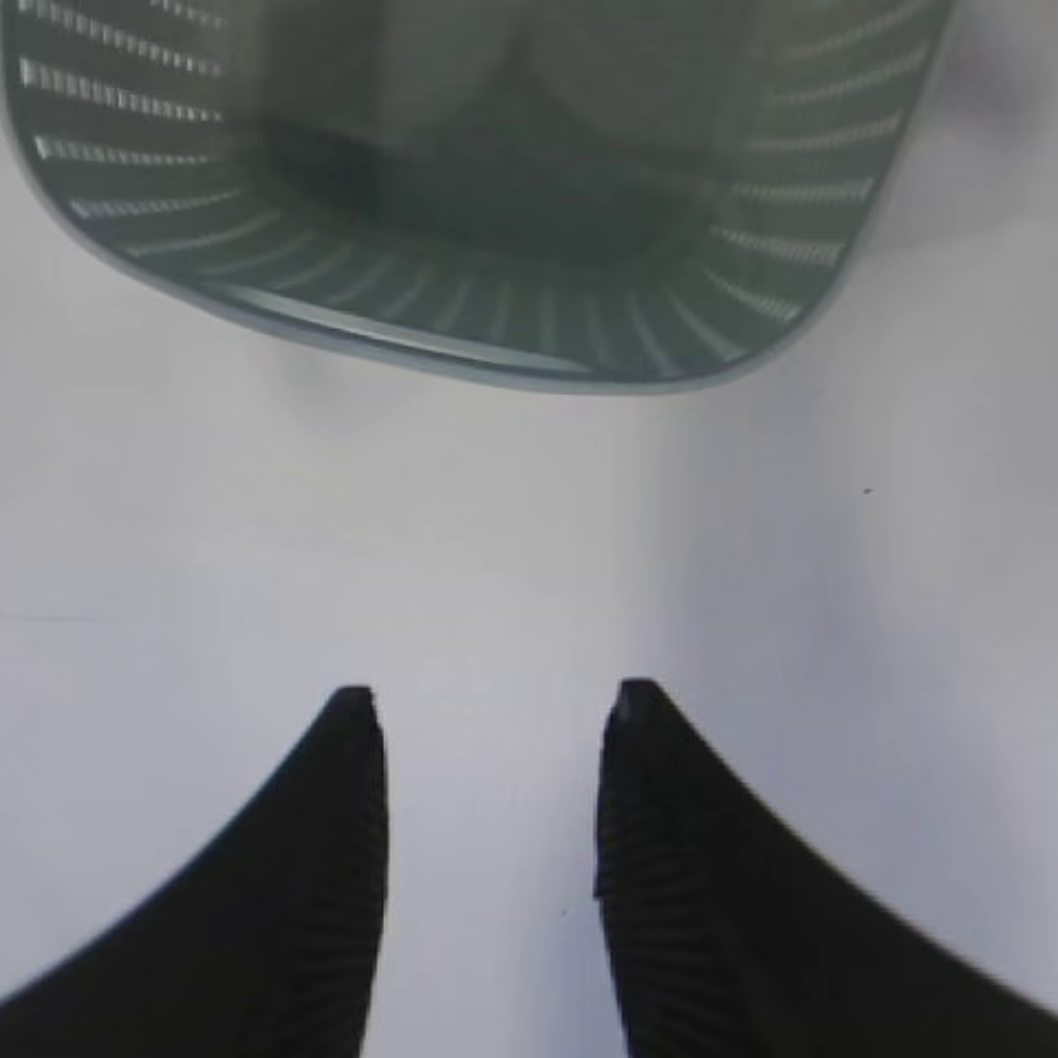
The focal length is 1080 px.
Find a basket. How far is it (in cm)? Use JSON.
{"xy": [446, 307], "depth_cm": 22.9}
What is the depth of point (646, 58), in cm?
25.8
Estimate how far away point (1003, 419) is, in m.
0.271
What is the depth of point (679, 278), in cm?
25.7
